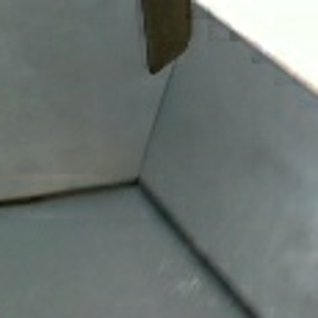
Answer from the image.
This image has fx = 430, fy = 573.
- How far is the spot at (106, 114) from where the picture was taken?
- Roughly 20.0 inches
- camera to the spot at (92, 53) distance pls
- Roughly 20.0 inches
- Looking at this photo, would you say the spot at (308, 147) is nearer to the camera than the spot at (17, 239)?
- Nope
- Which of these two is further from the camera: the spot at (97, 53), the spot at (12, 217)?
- The spot at (97, 53)
